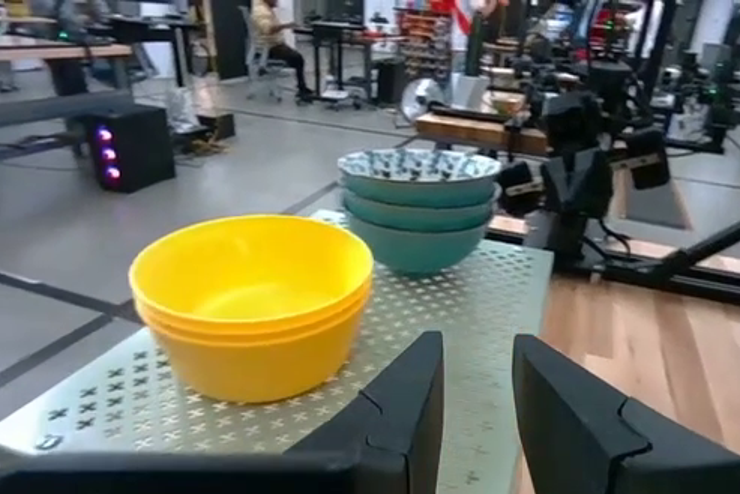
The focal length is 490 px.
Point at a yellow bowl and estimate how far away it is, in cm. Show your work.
Position in the image: (252, 373)
Opposite edges: (170, 364), (348, 349)
Apparent span = √((348 - 170)² + (364 - 349)²) = 179 px
True span ≈ 8.7 cm
Distance = focal length · true span / apparent span = 490 · 8.7 / 179 = 23.8 cm
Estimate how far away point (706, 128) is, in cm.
172.9
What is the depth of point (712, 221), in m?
3.333
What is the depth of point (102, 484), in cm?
3.4
